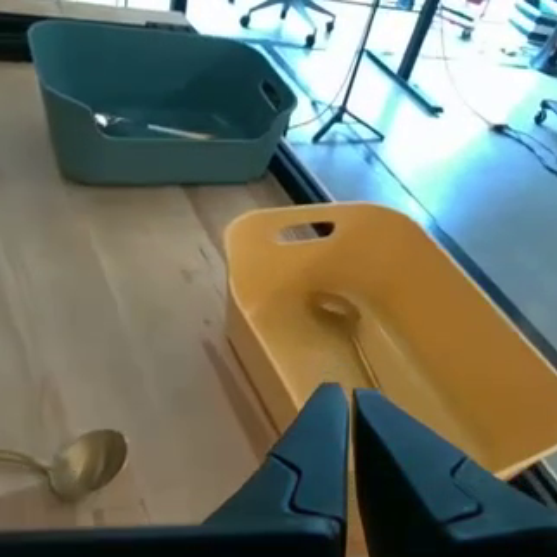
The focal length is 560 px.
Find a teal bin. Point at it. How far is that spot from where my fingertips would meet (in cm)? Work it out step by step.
Where the fingertips would meet: pixel (363, 407), depth ≈ 10.9 cm
Teal bin: pixel (160, 96), depth ≈ 54.5 cm
Forward = object depth - fingertip depth = 54.5 - 10.9 = 43.6 cm
Right of the fingertips ≈ -15.6 cm
Down from the fingertips ≈ -22.9 cm
Total distance = √(forward² + right² + down²) = √(43.6² + (-15.6)² + (-22.9)²) = 51.7 cm
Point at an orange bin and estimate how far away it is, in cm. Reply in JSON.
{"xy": [384, 338], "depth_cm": 40.8}
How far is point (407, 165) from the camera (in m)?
2.543
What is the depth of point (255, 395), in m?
0.352
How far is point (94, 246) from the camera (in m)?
0.405
